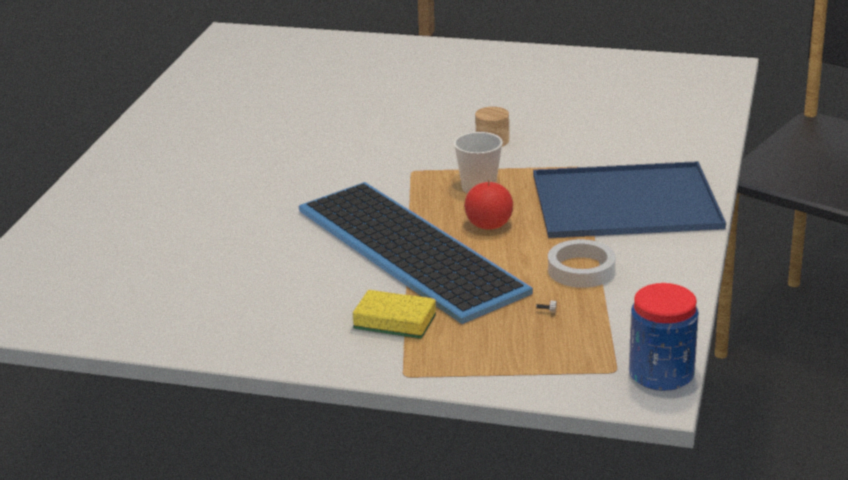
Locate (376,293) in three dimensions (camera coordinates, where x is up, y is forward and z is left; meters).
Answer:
(-0.077, 2.231, 0.068)

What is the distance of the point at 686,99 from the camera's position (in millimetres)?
2844

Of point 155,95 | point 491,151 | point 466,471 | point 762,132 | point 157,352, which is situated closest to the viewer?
point 157,352

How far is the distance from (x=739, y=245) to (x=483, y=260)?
6.046 feet

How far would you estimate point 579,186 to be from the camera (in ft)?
8.37

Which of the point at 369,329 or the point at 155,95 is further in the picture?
the point at 155,95

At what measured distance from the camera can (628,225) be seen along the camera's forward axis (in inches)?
95.73

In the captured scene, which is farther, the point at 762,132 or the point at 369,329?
the point at 762,132

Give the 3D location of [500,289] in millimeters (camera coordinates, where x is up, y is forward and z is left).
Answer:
(-71, 2250, -110)

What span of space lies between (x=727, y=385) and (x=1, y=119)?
2.52 meters

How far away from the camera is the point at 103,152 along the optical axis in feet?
8.96

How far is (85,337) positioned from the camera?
2209 millimetres

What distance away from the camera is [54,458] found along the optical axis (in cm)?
332.4

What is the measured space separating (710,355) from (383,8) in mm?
2407

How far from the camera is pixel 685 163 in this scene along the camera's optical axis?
8.509 feet

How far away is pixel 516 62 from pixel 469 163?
56.6 cm

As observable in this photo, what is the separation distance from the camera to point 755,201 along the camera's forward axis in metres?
4.22
